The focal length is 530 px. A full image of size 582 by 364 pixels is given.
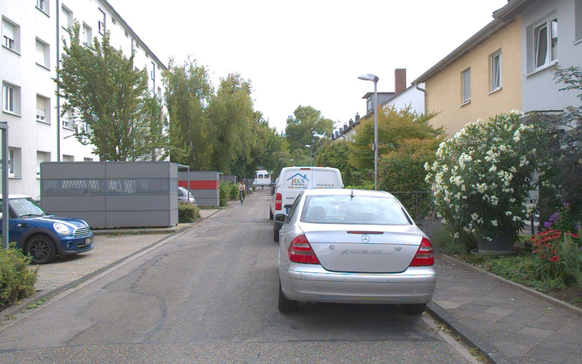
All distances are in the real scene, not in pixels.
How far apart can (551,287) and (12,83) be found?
2482 cm

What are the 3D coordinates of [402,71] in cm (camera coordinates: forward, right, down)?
(3901, 827, -779)

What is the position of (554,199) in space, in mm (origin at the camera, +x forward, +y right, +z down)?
(9051, 4556, 282)

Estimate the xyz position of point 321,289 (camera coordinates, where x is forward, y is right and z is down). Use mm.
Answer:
(5400, 314, 1048)

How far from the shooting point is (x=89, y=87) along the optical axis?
2306cm

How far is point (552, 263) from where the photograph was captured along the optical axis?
7204 millimetres

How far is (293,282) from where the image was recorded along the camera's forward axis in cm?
537

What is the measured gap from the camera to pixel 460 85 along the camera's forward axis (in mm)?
19871

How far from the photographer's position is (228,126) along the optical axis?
5026 centimetres

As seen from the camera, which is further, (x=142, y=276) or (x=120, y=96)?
(x=120, y=96)

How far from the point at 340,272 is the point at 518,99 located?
11865 mm

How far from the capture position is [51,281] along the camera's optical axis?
8.78 meters

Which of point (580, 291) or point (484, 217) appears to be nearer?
point (580, 291)

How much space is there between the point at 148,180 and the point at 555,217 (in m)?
14.2

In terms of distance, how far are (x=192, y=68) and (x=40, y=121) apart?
22105mm

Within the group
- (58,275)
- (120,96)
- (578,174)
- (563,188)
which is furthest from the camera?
(120,96)

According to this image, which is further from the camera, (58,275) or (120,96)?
(120,96)

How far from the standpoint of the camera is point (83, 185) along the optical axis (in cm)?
1878

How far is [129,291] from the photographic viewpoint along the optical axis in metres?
7.77

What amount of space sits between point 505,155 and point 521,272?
7.78 ft

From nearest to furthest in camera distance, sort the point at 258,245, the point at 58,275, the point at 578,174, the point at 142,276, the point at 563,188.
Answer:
the point at 578,174
the point at 563,188
the point at 142,276
the point at 58,275
the point at 258,245

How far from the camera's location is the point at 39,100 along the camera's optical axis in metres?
28.2

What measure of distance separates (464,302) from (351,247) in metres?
2.00
